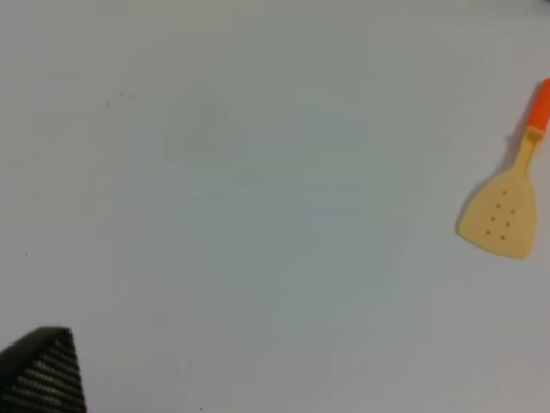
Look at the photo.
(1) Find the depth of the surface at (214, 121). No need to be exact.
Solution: 46 centimeters
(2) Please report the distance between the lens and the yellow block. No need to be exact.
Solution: The camera can't see the yellow block from here.
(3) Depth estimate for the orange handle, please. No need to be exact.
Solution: 44 centimeters
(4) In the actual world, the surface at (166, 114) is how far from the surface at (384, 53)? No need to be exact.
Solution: 18 centimeters
